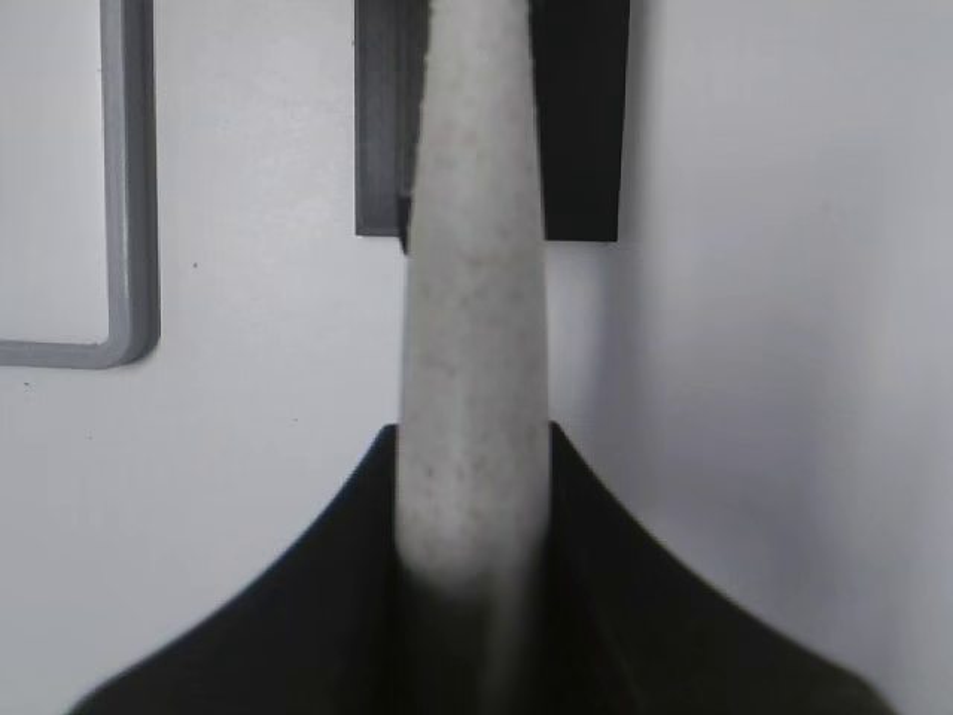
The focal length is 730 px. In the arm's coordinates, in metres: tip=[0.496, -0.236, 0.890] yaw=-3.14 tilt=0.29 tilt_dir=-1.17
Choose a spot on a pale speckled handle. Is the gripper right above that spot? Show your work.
Pale speckled handle: pixel (474, 329)
Spot straight below the gripper: (472, 483)
Offset right in the image ≈ 0.003 m
Offset up in the image ≈ 0.031 m
Image right, in the arm's axes = (cos(yaw), sin(yaw)) = (cos(-3.14), sin(-3.14)) = (-1.000, -0.002)
Image up, in the arm's axes = (-sin(yaw), cos(yaw)) = (0.002, -1.000)
Move = offset right · image right + offset up · image up = 0.003 · (-1.000, -0.002) + 0.031 · (0.002, -1.000) = (-0.003, -0.031) m
Goal = tip + move = (0.496, -0.236) + (-0.003, -0.031) = (0.493, -0.267) m
Length of the move = √((-0.003)² + (-0.031)²) = 0.031 m
Lined up (within 0.02 m)? 0.031 ≥ 0.02, so no
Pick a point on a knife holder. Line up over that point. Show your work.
Knife holder: pixel (581, 134)
Spot straight below the gripper: (472, 483)
Offset right in the image ≈ 0.021 m
Offset up in the image ≈ 0.067 m
Image right, in the arm's axes = (cos(yaw), sin(yaw)) = (cos(-3.14), sin(-3.14)) = (-1.000, -0.002)
Image up, in the arm's axes = (-sin(yaw), cos(yaw)) = (0.002, -1.000)
Move = offset right · image right + offset up · image up = 0.021 · (-1.000, -0.002) + 0.067 · (0.002, -1.000) = (-0.021, -0.067) m
Goal = tip + move = (0.496, -0.236) + (-0.021, -0.067) = (0.475, -0.303) m
Length of the move = √((-0.021)² + (-0.067)²) = 0.070 m
Lined up before the move (within 0.02 m)? 0.070 ≥ 0.02, so no
